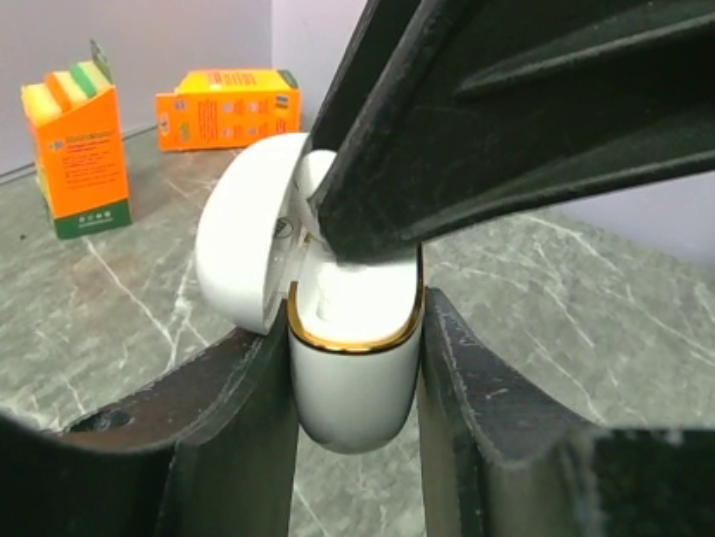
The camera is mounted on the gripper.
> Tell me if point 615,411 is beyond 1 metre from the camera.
no
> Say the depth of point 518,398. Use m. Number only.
0.087
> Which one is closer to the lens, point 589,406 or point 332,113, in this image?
point 332,113
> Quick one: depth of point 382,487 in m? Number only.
0.439
